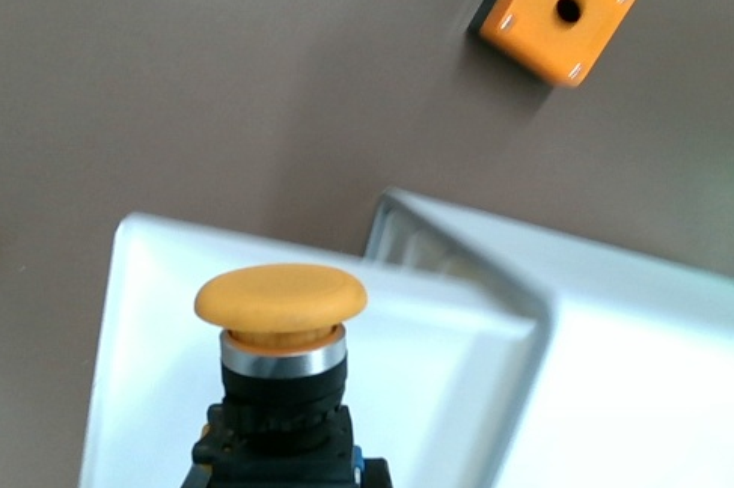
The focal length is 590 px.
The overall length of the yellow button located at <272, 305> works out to 3.7 centimetres.
